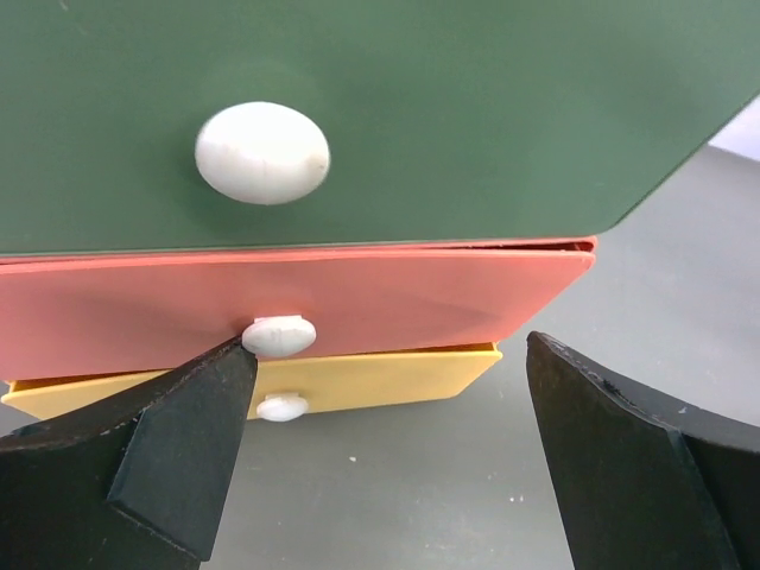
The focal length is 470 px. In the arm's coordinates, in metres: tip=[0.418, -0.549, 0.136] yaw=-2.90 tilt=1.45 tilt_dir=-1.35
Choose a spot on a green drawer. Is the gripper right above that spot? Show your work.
Green drawer: pixel (483, 119)
Spot straight below the gripper: (389, 345)
Error right in the image ≈ 0.005 m
Error up in the image ≈ 0.004 m
Image right, in the arm's axes = (cos(yaw), sin(yaw)) = (cos(-2.90), sin(-2.90)) = (-0.971, -0.239)
Image up, in the arm's axes = (-sin(yaw), cos(yaw)) = (0.239, -0.971)
Move = error right * image right + error up * image up = 0.005 * (-0.971, -0.239) + 0.004 * (0.239, -0.971) = (-0.004, -0.005) m
New position = tip + move = (0.418, -0.549) + (-0.004, -0.005) = (0.414, -0.554) m
Length of the move = sqrt((-0.004)^2 + (-0.005)^2) = 0.006 m
Lined up (within 0.02 m)? 0.006 < 0.02, so yes
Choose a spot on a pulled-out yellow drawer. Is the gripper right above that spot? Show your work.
Pulled-out yellow drawer: pixel (360, 380)
Spot straight below the gripper: (389, 345)
Error right in the image ≈ -0.004 m
Error up in the image ≈ 0.007 m (measured in the arm's xy plane; from this camera angle, the point appears below the landing spot)
Image right, in the arm's axes = (cos(yaw), sin(yaw)) = (cos(-2.90), sin(-2.90)) = (-0.971, -0.239)
Image up, in the arm's axes = (-sin(yaw), cos(yaw)) = (0.239, -0.971)
Move = error right * image right + error up * image up = -0.004 * (-0.971, -0.239) + 0.007 * (0.239, -0.971) = (0.006, -0.006) m
New position = tip + move = (0.418, -0.549) + (0.006, -0.006) = (0.424, -0.555) m
Length of the move = sqrt(0.006^2 + (-0.006)^2) = 0.008 m
Lined up (within 0.02 m)? 0.008 < 0.02, so yes
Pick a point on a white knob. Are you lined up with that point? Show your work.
White knob: pixel (263, 153)
Spot straight below the gripper: (389, 345)
Error right in the image ≈ -0.031 m
Error up in the image ≈ -0.009 m (measured in the arm's xy plane; from this camera angle, the point appears above the landing spot)
Image right, in the arm's axes = (cos(yaw), sin(yaw)) = (cos(-2.90), sin(-2.90)) = (-0.971, -0.239)
Image up, in the arm's axes = (-sin(yaw), cos(yaw)) = (0.239, -0.971)
Move = error right * image right + error up * image up = -0.031 * (-0.971, -0.239) + (-0.009) * (0.239, -0.971) = (0.028, 0.016) m
New position = tip + move = (0.418, -0.549) + (0.028, 0.016) = (0.446, -0.533) m
Length of the move = sqrt(0.028^2 + 0.016^2) = 0.032 m
Lined up (within 0.02 m)? 0.032 >= 0.02, so no
